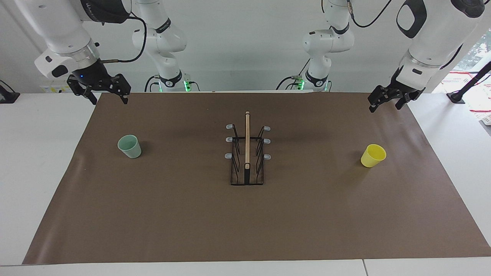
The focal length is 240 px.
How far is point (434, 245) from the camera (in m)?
0.827
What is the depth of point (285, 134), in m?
1.097
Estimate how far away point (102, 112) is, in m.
1.146
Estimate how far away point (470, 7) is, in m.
0.466
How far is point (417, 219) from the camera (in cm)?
87.7
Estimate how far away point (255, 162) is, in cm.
98.9
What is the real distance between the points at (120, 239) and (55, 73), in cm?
57.8
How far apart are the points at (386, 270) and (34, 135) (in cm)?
150.6
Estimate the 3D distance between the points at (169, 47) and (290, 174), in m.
0.800
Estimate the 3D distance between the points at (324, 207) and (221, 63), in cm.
135.8
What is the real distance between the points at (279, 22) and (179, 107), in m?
0.929
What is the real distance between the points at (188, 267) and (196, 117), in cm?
64.5
